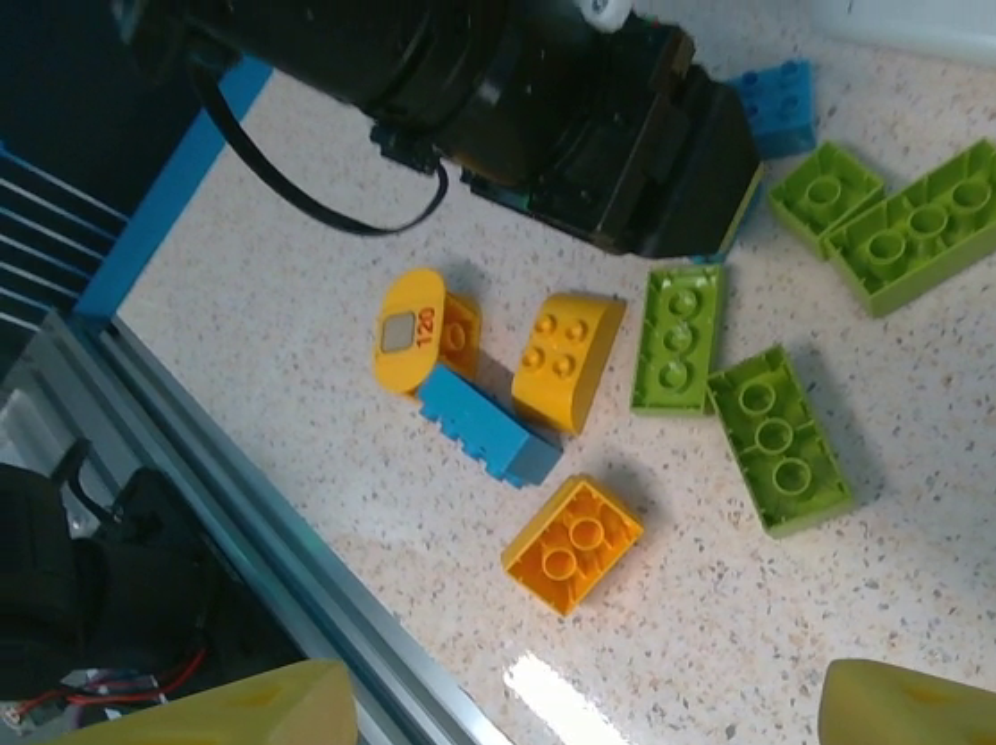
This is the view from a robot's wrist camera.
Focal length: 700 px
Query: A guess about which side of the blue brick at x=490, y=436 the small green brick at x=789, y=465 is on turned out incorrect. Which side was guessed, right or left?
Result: left
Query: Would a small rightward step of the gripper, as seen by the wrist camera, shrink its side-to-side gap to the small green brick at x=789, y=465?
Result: yes
